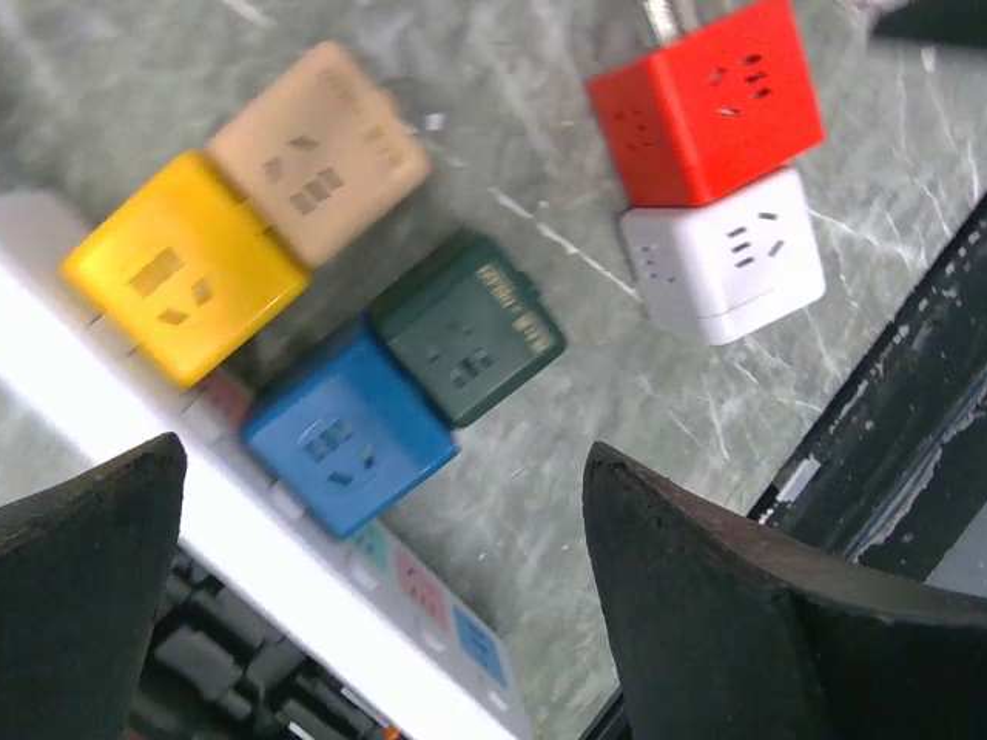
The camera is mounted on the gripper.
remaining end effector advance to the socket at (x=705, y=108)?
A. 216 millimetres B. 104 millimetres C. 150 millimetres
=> C.
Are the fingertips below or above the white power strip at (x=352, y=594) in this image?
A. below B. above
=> B.
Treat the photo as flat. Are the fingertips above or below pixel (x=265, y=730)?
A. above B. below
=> A.
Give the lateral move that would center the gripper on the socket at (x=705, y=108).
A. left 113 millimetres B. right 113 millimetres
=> B.
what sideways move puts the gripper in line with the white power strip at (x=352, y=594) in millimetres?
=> Left 16 millimetres.
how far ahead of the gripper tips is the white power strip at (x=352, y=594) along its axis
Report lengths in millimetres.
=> 10 millimetres.
